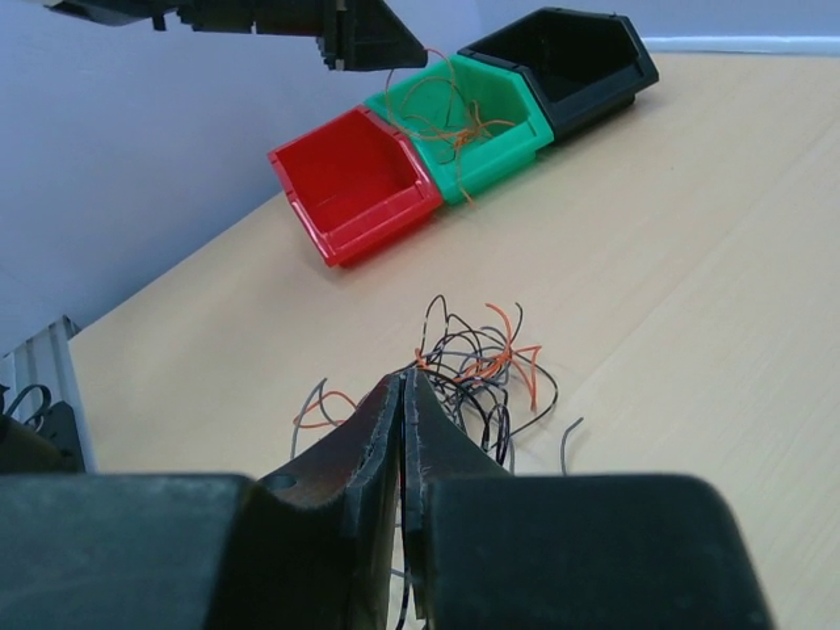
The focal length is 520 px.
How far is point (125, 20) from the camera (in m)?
0.372
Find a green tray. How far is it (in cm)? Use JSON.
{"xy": [486, 160], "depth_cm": 47.1}
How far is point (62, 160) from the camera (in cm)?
57.5
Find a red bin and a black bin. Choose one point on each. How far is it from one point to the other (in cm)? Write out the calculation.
Red bin: at (357, 183), depth ≈ 60.1 cm
Black bin: at (584, 64), depth ≈ 56.4 cm
Gap across the image ≈ 28.0 cm
Depth gap = 60.1 - 56.4 = 3.7 cm
Distance = sqrt(gap across the image^2 + depth gap^2) = sqrt(28.0^2 + 3.7^2) = 28.2 cm
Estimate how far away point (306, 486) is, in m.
0.070
